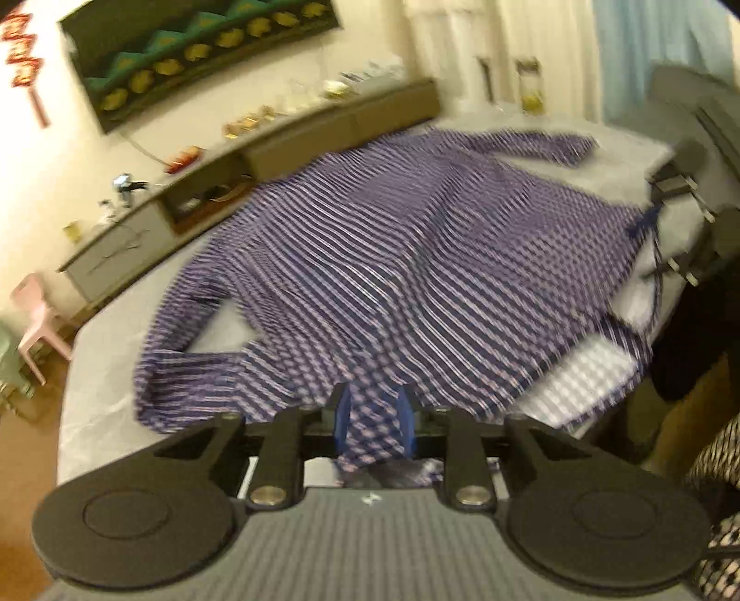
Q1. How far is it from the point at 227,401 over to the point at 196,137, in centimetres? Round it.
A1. Just about 173 cm.

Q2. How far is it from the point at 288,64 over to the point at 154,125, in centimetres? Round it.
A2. Just about 78 cm.

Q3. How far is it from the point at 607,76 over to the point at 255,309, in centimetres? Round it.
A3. Just about 186 cm.

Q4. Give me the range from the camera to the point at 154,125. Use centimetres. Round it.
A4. The camera is 130 cm from the point at 154,125.

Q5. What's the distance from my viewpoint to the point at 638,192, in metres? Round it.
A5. It's 0.36 m away.

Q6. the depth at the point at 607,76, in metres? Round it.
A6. Somewhere near 1.09 m.

